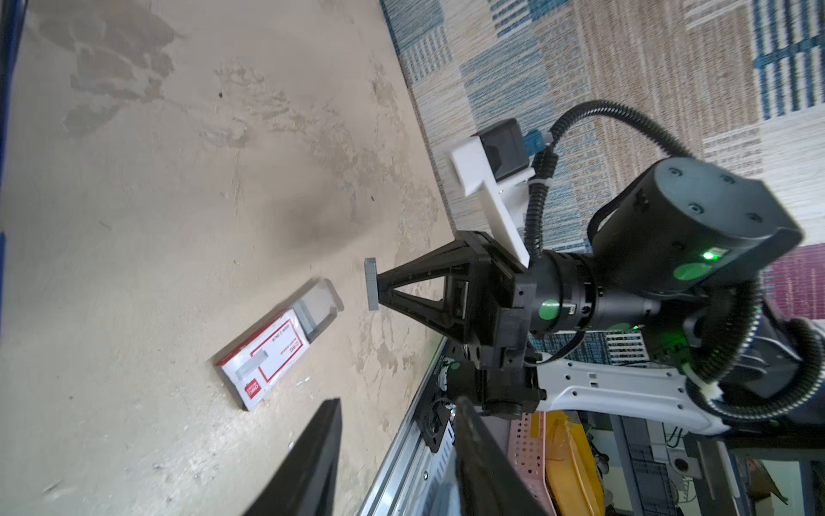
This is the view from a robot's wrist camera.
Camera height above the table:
23.4 centimetres.
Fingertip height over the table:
17.4 centimetres.
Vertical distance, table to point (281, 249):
0.0 centimetres.
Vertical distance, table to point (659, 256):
27.0 centimetres.
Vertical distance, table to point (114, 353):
0.0 centimetres.
